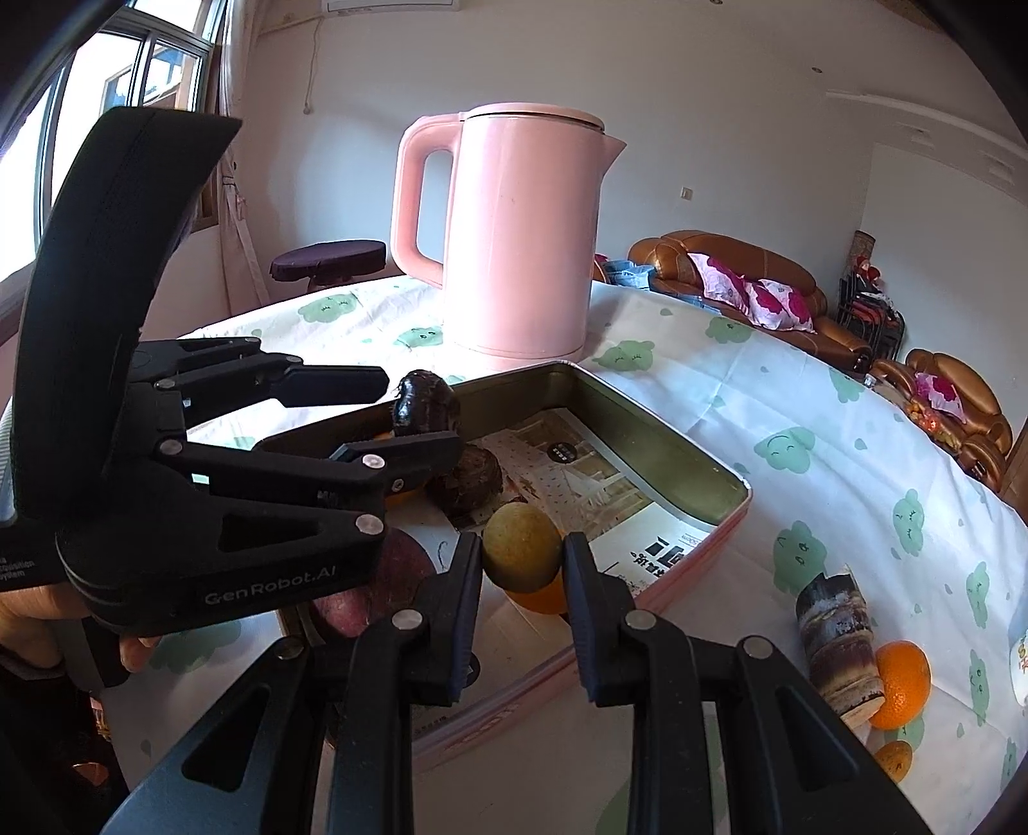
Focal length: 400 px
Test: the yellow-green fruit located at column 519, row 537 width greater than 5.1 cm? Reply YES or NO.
NO.

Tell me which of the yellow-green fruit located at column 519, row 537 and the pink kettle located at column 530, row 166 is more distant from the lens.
pink kettle

